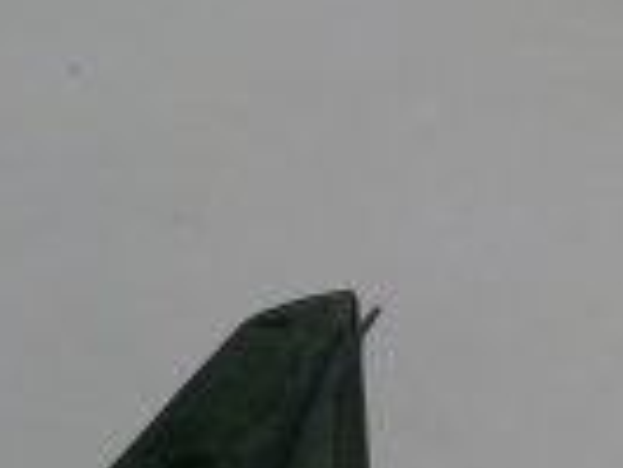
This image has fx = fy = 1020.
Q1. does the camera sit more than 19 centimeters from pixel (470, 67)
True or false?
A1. True

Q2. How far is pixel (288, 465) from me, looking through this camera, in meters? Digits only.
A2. 0.081

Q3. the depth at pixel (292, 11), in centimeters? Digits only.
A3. 33.2

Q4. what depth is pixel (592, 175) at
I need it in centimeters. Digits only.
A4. 27.5

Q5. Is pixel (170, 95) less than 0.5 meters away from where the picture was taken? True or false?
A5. True

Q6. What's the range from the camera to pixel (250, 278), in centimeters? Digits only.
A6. 24.2

